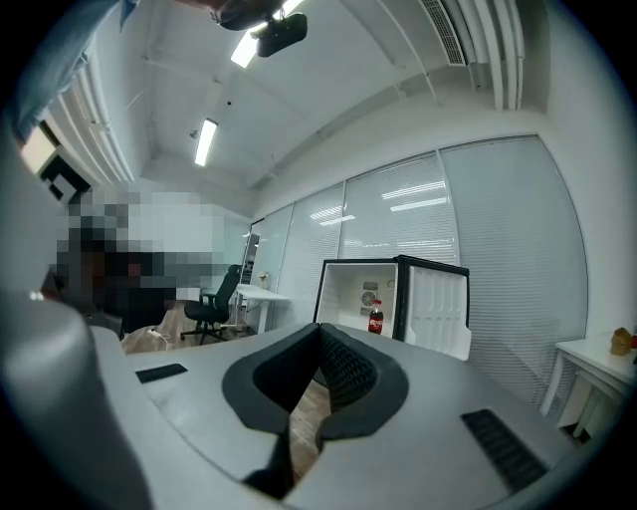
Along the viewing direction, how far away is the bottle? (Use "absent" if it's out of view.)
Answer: 0.63 metres
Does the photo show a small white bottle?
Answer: Nope
